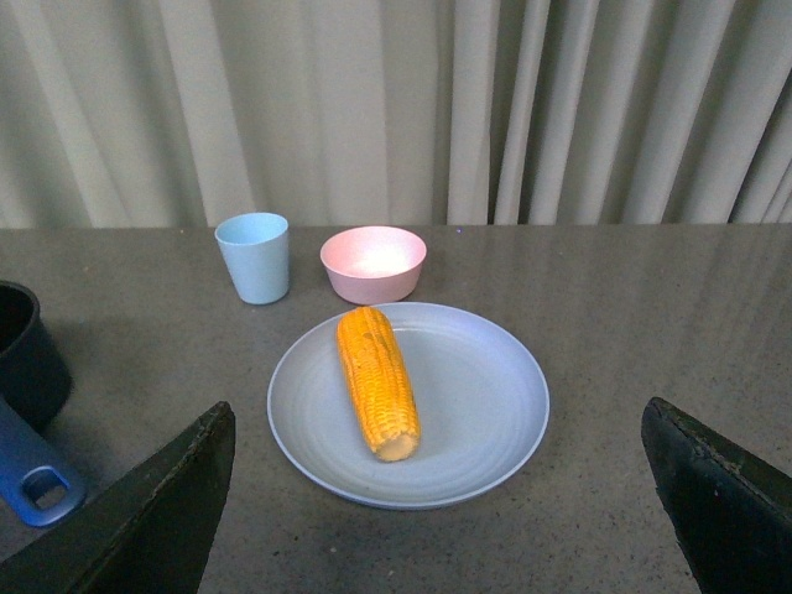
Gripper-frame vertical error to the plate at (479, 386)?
8.1 in down
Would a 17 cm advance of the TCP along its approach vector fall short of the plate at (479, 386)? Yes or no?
Yes
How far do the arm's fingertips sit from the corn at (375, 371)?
10.9 in
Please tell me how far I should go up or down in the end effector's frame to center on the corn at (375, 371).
6.5 in down
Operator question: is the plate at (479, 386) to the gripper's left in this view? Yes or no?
No
